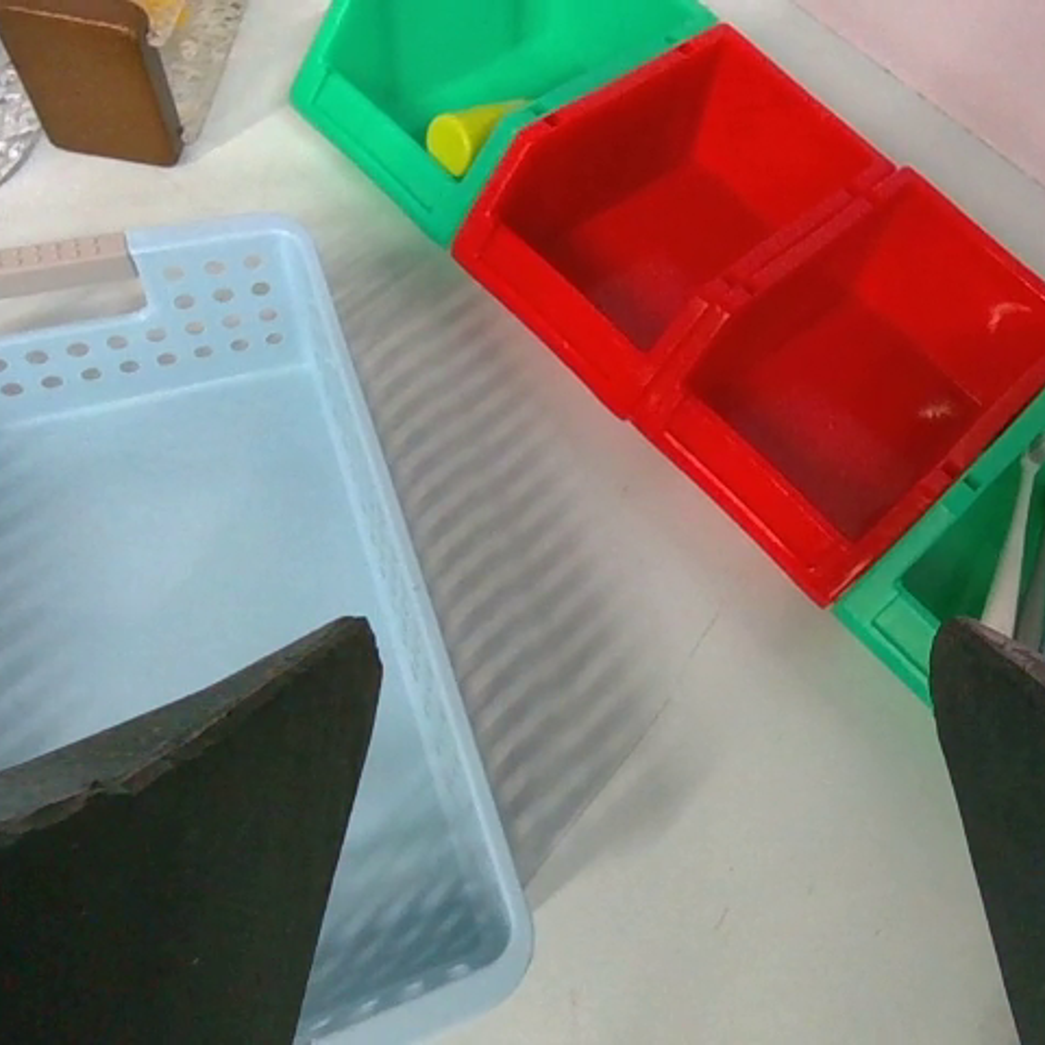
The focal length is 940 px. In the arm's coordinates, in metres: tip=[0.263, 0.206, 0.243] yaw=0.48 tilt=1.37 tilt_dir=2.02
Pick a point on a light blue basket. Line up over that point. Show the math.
Light blue basket: at (59, 512)
Going straight down, the gripper lands at: (561, 856)
Error right in the picture ≈ -0.209 m
Error up in the picture ≈ 0.125 m
Picture right, in the arm's axes = (cos(yaw), sin(yaw)) = (cos(0.48), sin(0.48)) = (0.887, 0.462)
Picture up, in the arm's axes = (-sin(yaw), cos(yaw)) = (-0.462, 0.887)
Move = error right × picture right + error up × picture up = -0.209 × (0.887, 0.462) + 0.125 × (-0.462, 0.887) = (-0.243, 0.014) m
New position = tip + move = (0.263, 0.206) + (-0.243, 0.014) = (0.020, 0.220) m
Length of the move = √((-0.243)² + 0.014²) = 0.243 m
Already lined up (within 0.02 m)? 0.243 ≥ 0.02, so no
